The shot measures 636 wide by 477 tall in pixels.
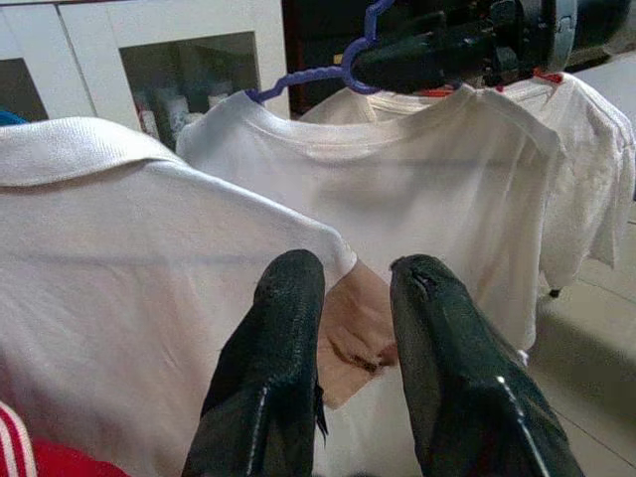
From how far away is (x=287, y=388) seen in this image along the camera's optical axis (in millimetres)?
61

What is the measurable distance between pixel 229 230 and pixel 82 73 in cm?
57.0

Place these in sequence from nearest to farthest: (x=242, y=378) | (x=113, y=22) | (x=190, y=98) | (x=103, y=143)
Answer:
(x=242, y=378)
(x=103, y=143)
(x=113, y=22)
(x=190, y=98)

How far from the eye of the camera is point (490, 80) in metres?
0.263

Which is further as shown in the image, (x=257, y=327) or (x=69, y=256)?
(x=69, y=256)

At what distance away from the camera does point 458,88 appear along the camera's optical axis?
0.318 metres

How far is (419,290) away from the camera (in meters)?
0.080

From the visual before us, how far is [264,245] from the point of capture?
223mm

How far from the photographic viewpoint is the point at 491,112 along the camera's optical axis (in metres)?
0.317

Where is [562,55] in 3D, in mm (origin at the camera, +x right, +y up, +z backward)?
(145, 110, -238)

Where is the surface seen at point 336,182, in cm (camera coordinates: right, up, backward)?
(1.5, 5.5, -38.9)

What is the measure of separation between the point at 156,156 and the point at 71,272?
0.345 ft

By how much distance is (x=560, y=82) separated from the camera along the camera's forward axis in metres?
0.407

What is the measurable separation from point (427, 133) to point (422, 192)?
54 millimetres

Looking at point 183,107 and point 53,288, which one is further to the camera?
point 183,107

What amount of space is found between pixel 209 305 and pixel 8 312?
0.132 metres

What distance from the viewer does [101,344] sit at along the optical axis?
278 millimetres

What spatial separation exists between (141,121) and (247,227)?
2.165ft

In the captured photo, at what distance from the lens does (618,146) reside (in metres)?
0.423

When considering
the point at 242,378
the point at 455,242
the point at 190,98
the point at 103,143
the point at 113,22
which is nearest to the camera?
the point at 242,378

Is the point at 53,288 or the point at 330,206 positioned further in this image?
the point at 330,206

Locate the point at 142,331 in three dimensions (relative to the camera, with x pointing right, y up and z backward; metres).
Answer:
(-0.121, -0.063, -0.272)

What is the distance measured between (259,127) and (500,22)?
21.6 cm
